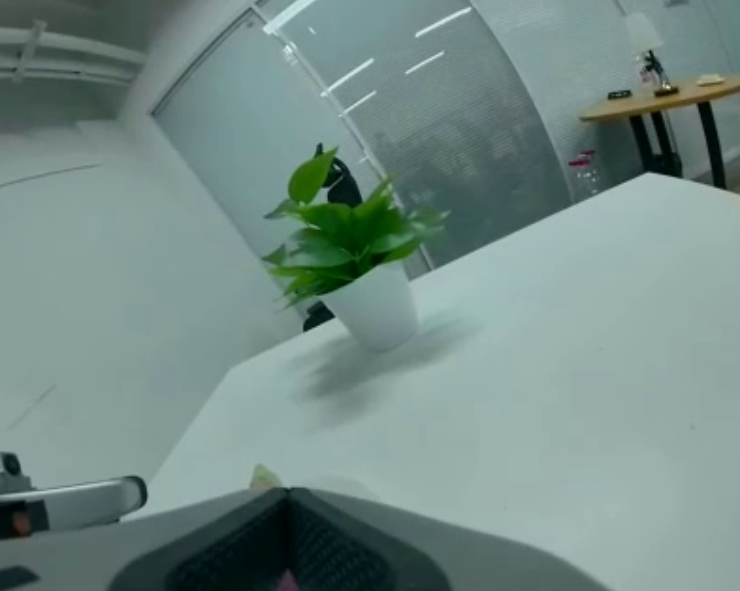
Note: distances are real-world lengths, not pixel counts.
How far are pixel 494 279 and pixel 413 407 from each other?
20.6 cm

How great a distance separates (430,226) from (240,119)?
208.7 centimetres

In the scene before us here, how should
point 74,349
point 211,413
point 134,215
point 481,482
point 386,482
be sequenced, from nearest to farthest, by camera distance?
point 481,482 < point 386,482 < point 211,413 < point 74,349 < point 134,215

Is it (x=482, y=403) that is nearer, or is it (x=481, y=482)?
(x=481, y=482)

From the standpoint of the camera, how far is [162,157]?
180.3cm

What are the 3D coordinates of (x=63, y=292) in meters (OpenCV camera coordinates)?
(-1.409, -0.093, 0.869)

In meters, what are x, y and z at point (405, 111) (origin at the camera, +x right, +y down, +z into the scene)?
(0.261, -1.141, 1.732)

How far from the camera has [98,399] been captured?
0.820 meters

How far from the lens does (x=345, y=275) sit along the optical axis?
29.3 cm

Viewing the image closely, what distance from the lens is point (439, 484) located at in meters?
0.162

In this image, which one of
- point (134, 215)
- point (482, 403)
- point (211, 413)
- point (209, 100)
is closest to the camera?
point (482, 403)

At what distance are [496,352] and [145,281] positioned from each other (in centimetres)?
175.1

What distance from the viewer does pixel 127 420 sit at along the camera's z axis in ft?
2.926

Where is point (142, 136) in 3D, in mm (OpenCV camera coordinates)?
(-1677, -1374, 1722)

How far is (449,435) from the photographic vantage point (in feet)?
0.642

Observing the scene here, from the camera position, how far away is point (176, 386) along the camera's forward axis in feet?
3.946

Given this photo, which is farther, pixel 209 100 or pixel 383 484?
pixel 209 100

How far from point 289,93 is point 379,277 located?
77.84 inches

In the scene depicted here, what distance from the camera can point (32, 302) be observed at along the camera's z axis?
0.720 metres

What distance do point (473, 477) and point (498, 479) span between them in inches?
0.60

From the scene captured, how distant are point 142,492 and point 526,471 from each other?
0.236 metres

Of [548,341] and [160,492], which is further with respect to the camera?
[160,492]

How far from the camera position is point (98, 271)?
1.085 m
